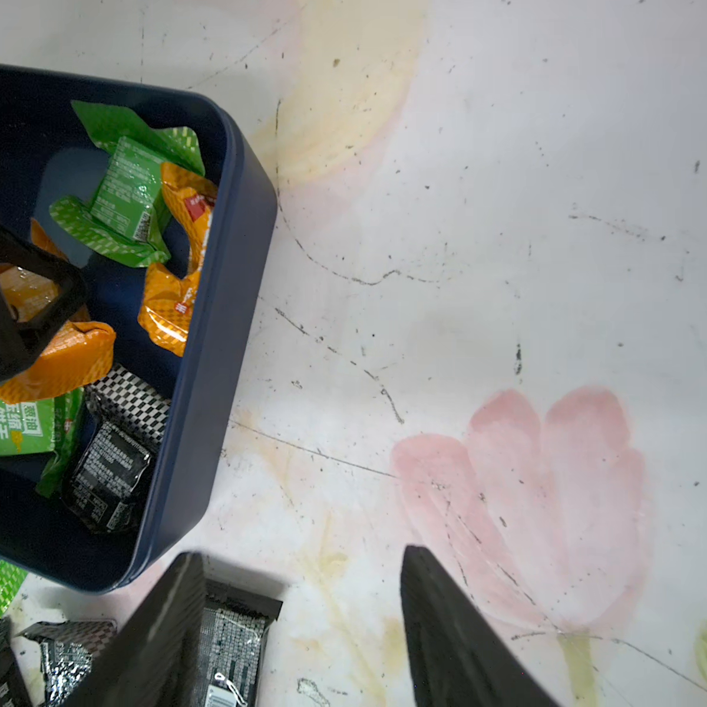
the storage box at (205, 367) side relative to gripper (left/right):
left
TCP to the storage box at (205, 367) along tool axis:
8 centimeters
